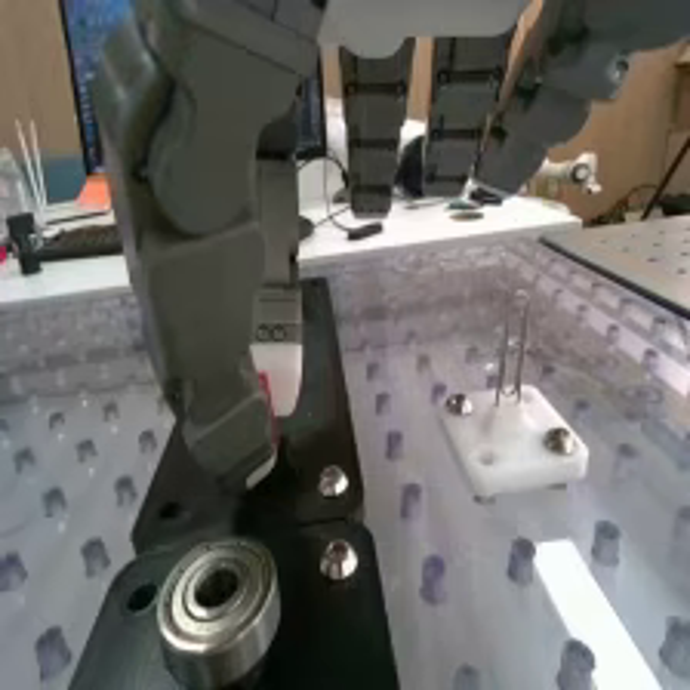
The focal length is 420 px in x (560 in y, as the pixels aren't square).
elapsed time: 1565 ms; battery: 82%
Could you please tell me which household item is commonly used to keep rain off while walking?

An umbrella

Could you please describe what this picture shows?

A dark grey robotic hand reaches over black plates and a metal bearing on a clear surface dotted with holes, with a small white block holding upright metal pins nearby and a cluttered white desk behind.

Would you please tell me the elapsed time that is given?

1565 ms

Is the small white block near (x=519, y=442) or the black plate near (x=269, y=531) the nearer one?

black plate

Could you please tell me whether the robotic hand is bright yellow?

No, the robotic hand is dark grey.

Compute the norm of the vector from point (x=620, y=143) to the small white block near (x=519, y=442). (Unit: mm)

3274

